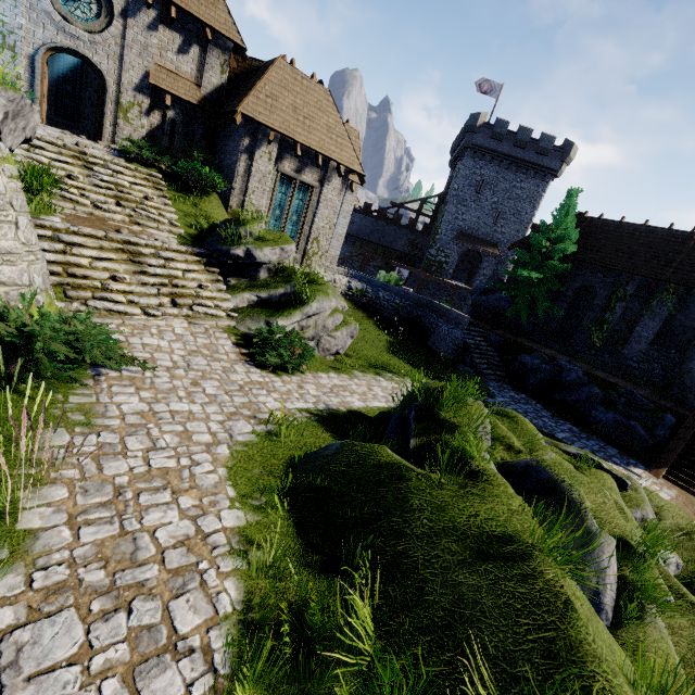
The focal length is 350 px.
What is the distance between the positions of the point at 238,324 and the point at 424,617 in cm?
917

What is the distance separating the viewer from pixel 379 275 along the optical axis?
30.8 metres

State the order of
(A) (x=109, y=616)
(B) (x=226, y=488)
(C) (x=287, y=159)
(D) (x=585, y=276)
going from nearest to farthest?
(A) (x=109, y=616), (B) (x=226, y=488), (C) (x=287, y=159), (D) (x=585, y=276)

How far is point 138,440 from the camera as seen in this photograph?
5.30 meters

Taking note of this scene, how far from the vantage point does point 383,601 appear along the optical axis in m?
3.78

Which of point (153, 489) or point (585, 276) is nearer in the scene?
point (153, 489)

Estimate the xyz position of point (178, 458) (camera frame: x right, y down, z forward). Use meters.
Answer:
(-2.55, 1.68, 5.24)

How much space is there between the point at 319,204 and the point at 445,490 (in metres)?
16.4

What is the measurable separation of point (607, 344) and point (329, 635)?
25456mm

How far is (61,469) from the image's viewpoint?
434 centimetres

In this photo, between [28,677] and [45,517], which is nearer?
[28,677]

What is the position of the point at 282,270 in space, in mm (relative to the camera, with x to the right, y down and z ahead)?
(-2363, -2800, 12711)

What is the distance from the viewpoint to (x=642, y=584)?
6.89 meters

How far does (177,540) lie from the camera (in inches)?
157

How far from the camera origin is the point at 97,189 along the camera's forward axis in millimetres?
11047

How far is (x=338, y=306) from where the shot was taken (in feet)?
43.5

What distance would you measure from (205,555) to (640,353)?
25.6 m

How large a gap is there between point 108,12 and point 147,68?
1.85 m

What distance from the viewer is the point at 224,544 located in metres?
4.12

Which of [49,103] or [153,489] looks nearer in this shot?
[153,489]

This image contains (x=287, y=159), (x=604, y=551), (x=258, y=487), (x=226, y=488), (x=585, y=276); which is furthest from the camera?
(x=585, y=276)

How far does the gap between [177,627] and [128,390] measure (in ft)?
14.5

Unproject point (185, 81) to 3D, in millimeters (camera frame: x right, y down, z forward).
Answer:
(-7114, -11634, 15227)
